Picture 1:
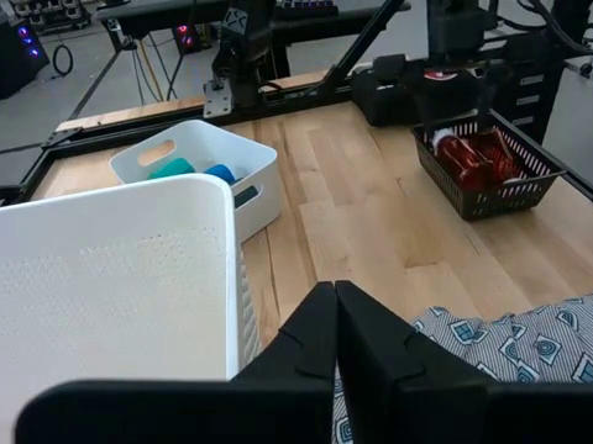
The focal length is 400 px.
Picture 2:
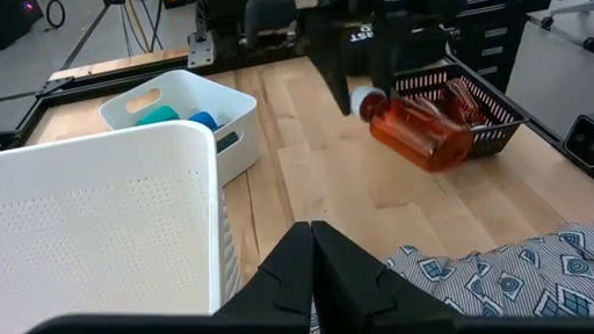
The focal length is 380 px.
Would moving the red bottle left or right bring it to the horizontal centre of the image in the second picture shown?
left

